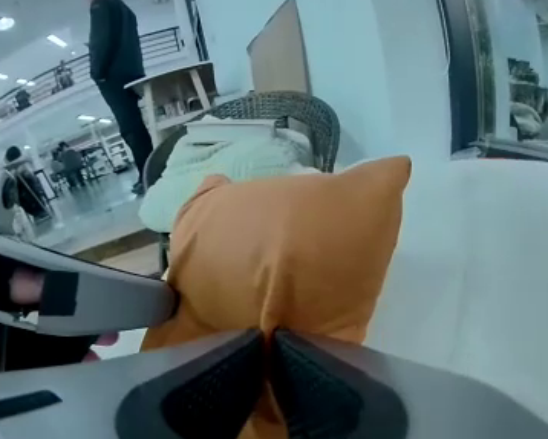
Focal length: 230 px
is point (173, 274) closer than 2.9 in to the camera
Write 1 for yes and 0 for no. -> 0
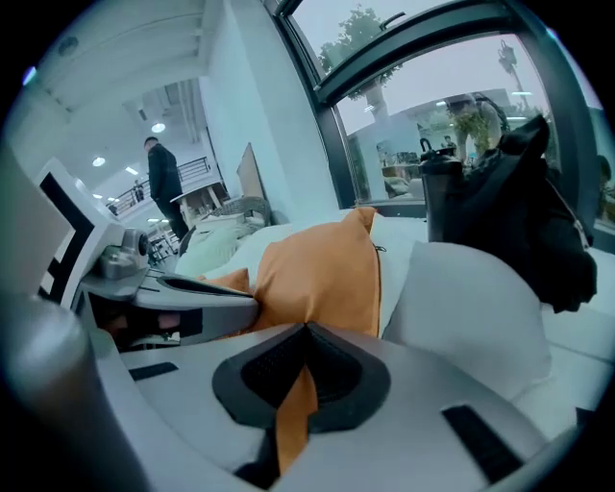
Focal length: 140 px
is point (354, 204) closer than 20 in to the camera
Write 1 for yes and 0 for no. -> 0
